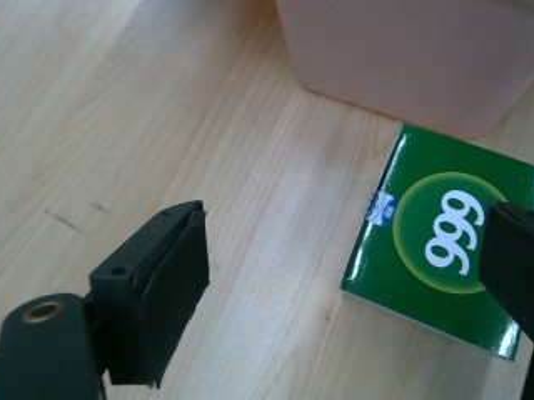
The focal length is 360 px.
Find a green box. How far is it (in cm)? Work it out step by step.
Position in the image: (413, 269)
Opposite edges: (426, 323), (488, 153)
Apparent size = √((488 − 426)² + (323 − 153)²) = 181 px
True size ≈ 8.3 cm
Distance from the camera = focal length × true size ÷ apparent size = 360 × 8.3 ÷ 181 = 16.5 cm
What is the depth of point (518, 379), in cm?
20.6
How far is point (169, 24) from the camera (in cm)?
30.6
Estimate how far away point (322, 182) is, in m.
0.252
